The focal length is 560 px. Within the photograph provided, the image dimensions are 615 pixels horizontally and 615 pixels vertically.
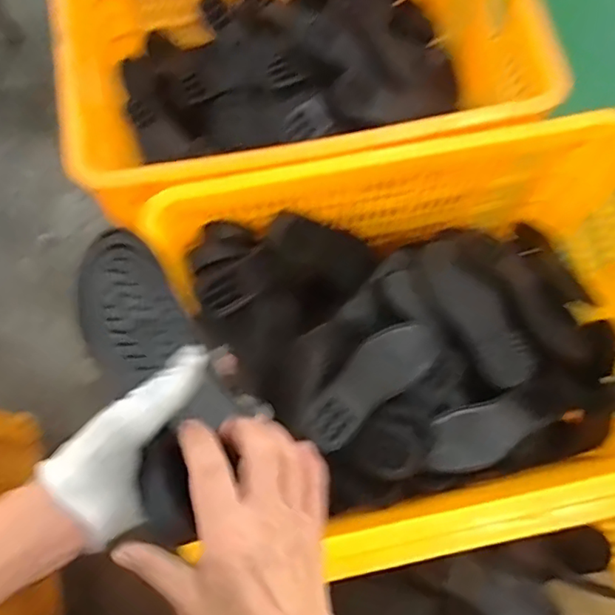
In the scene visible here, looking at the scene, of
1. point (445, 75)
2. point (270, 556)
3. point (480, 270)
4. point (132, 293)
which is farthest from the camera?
point (445, 75)

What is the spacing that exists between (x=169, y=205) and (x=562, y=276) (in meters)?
0.598

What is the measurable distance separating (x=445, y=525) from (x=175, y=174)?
486 mm

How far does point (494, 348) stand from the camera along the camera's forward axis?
788mm

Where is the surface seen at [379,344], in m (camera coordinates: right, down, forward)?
(0.096, 0.050, 0.747)

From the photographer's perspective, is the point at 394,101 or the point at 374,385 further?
the point at 394,101

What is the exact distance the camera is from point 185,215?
673mm

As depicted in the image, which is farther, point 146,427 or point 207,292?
point 207,292

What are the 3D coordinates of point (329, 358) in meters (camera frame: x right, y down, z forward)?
(0.028, 0.065, 0.713)

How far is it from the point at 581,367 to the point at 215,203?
0.548 m

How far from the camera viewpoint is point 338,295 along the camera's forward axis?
83.7 centimetres

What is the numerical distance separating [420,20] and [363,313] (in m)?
0.564

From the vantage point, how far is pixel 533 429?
2.495 feet

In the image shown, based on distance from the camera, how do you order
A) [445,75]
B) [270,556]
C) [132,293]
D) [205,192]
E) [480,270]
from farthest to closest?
[445,75] > [480,270] > [205,192] > [132,293] > [270,556]

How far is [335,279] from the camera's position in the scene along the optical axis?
0.818 metres

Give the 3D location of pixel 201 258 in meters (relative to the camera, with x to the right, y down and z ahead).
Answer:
(-0.131, -0.061, 0.695)

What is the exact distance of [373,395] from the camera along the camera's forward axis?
0.716 metres

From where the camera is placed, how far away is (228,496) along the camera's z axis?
31.5 cm

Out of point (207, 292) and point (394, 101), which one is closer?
point (207, 292)

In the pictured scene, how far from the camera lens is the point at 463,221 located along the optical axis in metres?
0.896

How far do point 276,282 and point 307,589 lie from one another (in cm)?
48.6

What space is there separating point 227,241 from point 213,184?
0.076 metres

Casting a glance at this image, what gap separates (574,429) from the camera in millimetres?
851
